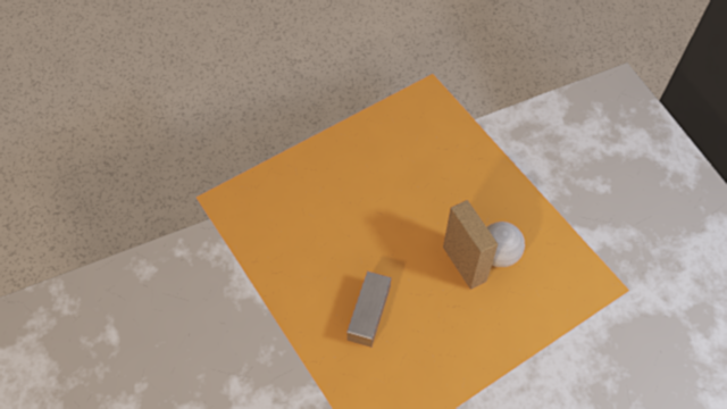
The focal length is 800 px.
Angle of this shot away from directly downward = 31°
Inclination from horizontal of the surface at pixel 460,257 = 90°
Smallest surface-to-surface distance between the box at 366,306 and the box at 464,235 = 86 mm
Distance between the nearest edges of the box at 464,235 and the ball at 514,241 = 5 mm
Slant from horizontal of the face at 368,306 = 0°
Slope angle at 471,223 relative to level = 0°
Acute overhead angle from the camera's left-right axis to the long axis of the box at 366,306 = 73°
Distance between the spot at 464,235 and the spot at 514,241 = 74 mm
